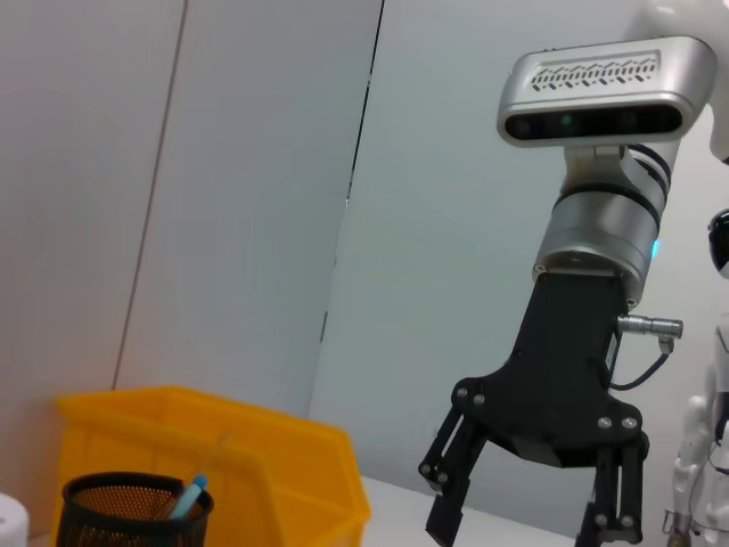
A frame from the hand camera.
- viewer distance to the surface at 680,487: 2171 mm
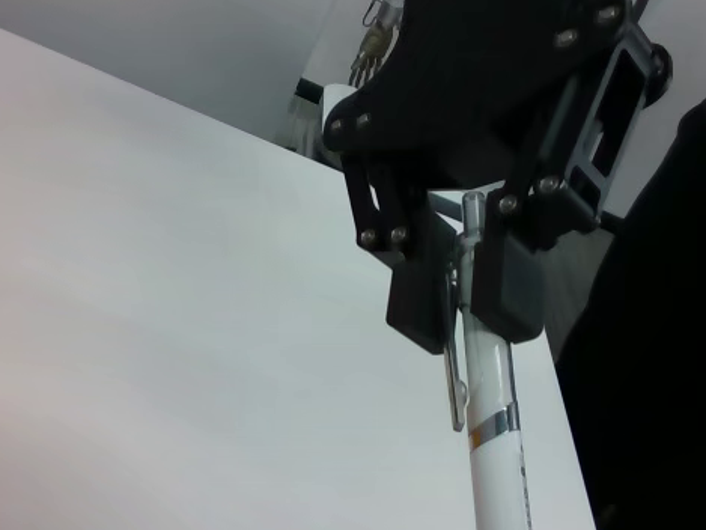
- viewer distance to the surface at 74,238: 503 mm
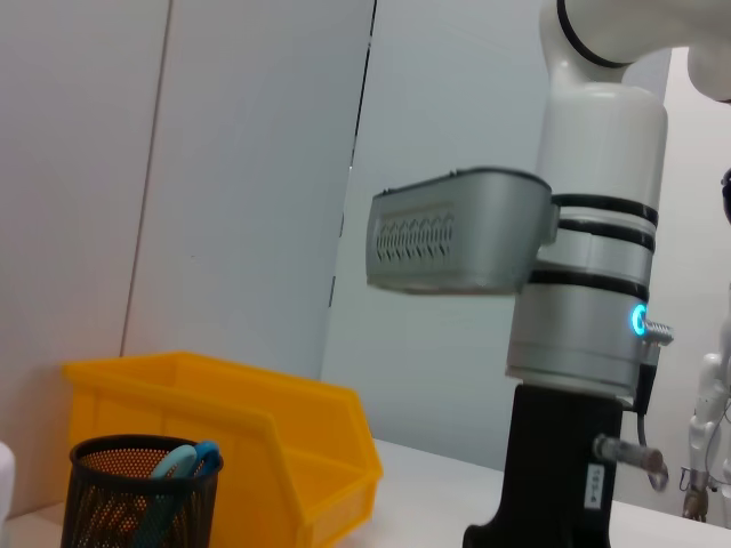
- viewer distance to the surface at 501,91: 928 mm
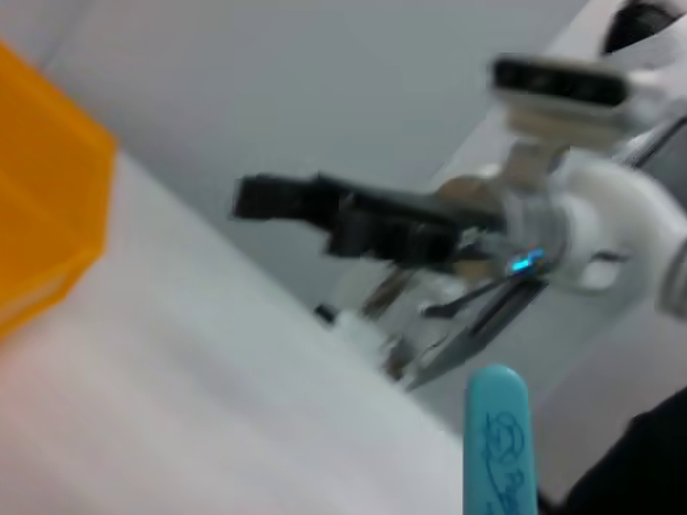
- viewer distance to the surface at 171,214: 752 mm
